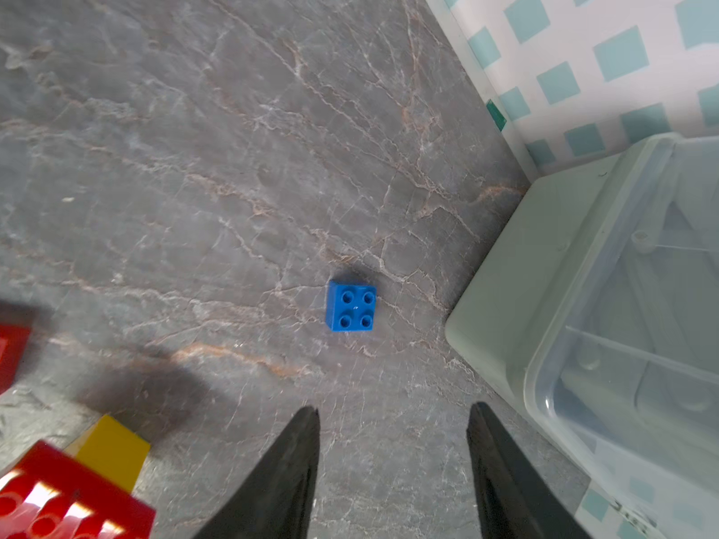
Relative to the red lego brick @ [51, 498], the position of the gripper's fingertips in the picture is higher.
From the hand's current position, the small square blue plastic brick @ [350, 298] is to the left.
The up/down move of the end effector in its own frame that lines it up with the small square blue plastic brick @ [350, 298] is 3.3 centimetres down.
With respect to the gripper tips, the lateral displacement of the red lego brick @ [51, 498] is 14.2 centimetres left.
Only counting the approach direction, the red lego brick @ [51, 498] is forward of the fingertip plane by 0.7 centimetres.
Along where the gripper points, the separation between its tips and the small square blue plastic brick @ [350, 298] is 12.2 centimetres.
